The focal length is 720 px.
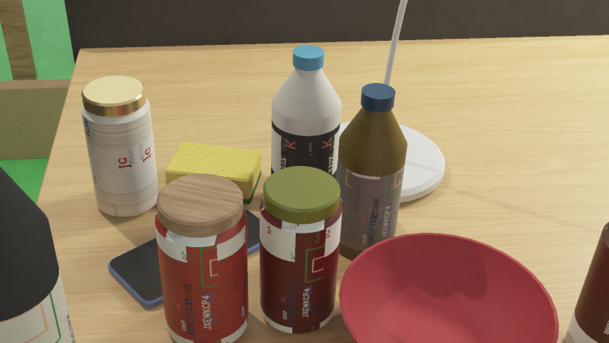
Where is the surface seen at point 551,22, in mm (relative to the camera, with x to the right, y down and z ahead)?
(398, -239, 1156)

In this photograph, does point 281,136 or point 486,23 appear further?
point 486,23

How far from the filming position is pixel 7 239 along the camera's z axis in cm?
41.2

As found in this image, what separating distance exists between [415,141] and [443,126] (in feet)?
0.274

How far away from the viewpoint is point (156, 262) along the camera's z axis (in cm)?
68.4

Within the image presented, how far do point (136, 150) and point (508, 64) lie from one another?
619 millimetres

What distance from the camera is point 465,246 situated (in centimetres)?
66.2

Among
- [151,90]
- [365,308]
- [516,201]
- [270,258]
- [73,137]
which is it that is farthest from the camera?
[151,90]

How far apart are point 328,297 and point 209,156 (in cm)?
25.2

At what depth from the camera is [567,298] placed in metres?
0.675

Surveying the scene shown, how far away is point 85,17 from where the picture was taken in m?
1.049

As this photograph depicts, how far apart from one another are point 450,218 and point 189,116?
364 mm

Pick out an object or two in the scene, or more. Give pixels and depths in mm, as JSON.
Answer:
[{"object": "jar", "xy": [299, 248], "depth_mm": 564}, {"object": "bottle", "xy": [370, 172], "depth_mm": 644}]

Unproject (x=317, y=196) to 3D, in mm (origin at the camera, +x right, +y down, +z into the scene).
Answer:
(10, 19, 561)

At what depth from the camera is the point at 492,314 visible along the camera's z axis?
25.17 inches

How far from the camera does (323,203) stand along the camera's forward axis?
554mm

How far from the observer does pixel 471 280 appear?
26.01 inches
